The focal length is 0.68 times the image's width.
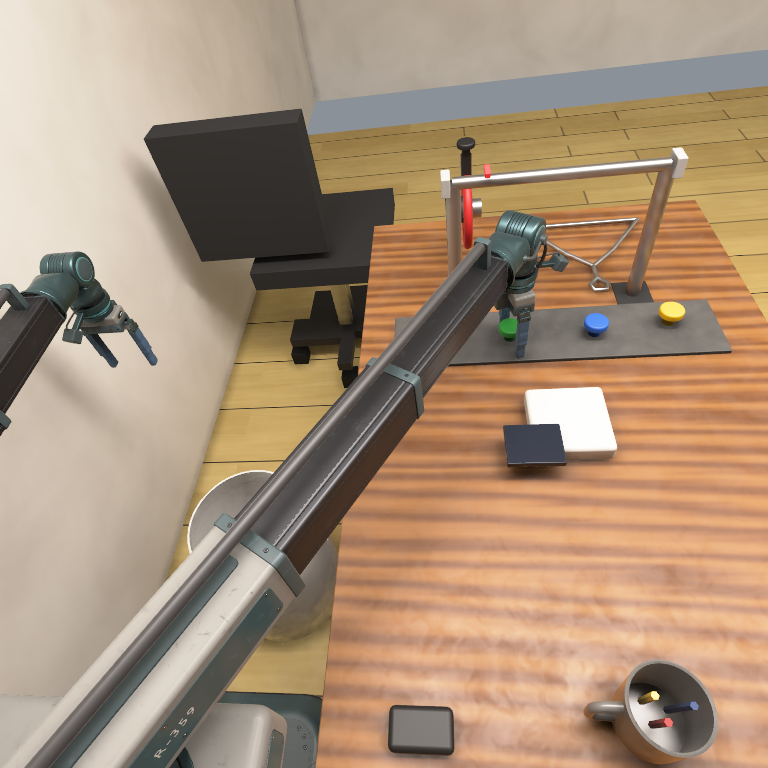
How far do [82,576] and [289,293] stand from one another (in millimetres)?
1512

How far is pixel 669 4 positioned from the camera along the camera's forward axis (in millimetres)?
3306

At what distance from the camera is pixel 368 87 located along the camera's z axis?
3767 mm

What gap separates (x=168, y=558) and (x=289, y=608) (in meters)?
0.57

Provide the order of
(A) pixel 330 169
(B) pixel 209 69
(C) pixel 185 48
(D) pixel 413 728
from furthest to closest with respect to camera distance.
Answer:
(A) pixel 330 169 > (B) pixel 209 69 > (C) pixel 185 48 > (D) pixel 413 728

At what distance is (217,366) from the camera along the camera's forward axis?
6.782 feet

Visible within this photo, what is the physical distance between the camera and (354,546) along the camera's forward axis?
0.82m

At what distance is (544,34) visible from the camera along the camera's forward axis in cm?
346.4

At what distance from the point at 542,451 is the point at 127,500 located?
116.9 cm

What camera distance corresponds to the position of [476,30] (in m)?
3.47

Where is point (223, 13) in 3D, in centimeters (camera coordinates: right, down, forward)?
(-68.5, -158.2, 227.2)

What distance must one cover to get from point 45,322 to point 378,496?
0.61 metres

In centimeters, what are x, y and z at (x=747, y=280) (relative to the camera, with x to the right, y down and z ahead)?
(146.9, -41.8, 215.1)

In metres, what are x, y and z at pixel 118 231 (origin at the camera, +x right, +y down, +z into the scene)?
(-0.740, -0.425, 1.482)

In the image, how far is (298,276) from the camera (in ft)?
5.52

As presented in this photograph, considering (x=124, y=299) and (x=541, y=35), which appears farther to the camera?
(x=541, y=35)

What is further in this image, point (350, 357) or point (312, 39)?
point (312, 39)

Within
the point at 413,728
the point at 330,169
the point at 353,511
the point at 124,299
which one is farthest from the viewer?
the point at 330,169

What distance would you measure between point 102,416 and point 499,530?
42.55 inches

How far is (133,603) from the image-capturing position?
147.7 centimetres

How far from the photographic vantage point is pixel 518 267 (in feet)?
2.64

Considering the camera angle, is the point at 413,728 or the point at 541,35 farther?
the point at 541,35

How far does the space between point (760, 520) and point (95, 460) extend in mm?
1400
